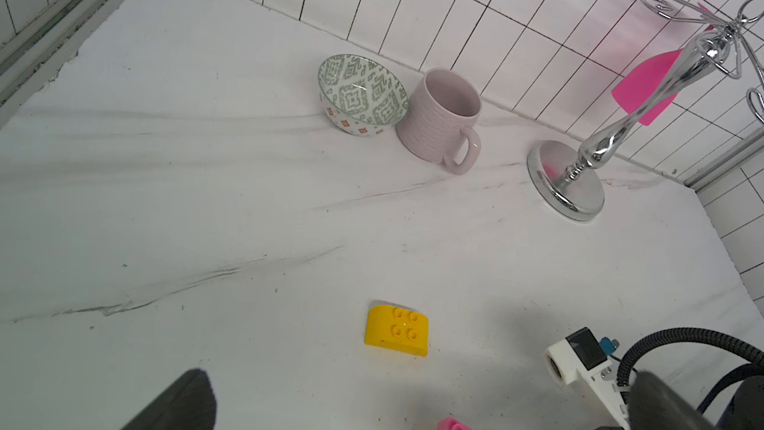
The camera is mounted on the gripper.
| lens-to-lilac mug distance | 0.495 meters. |
